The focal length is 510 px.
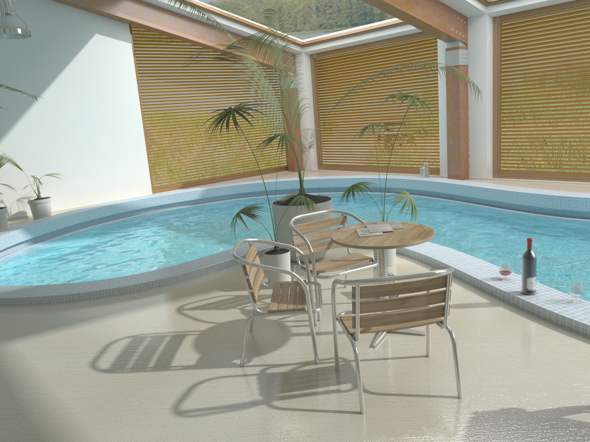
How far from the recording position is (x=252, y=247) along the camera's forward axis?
11.8 feet

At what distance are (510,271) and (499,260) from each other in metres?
1.69

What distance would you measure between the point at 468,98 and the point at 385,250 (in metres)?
7.43

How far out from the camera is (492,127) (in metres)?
9.88

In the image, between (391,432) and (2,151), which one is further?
(2,151)

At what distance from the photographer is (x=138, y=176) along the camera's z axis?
37.0 ft

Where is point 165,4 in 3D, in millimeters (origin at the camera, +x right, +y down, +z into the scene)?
(-2718, -4526, 10689)

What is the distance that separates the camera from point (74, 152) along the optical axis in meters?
10.3

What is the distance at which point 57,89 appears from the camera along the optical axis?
10.0 meters

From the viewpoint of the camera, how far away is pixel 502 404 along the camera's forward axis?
8.75 feet

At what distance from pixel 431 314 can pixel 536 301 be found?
56.2 inches

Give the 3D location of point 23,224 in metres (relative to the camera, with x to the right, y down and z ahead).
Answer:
(-4.62, 0.05, 8.68)

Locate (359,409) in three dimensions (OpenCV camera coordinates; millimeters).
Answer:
(342, 1005, 2722)

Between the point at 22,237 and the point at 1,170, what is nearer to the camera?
the point at 22,237

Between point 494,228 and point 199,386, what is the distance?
5.47 m

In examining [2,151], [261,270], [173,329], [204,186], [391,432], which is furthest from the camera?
[204,186]

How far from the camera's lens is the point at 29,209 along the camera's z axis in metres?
9.91

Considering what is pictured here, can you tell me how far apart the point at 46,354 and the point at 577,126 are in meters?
8.99

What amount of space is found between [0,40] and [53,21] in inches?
41.5

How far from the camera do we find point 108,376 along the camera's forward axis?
330 cm

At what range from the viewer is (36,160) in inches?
390

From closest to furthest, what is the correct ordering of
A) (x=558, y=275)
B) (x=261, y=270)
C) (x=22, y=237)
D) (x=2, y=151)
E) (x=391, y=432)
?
1. (x=391, y=432)
2. (x=261, y=270)
3. (x=558, y=275)
4. (x=22, y=237)
5. (x=2, y=151)
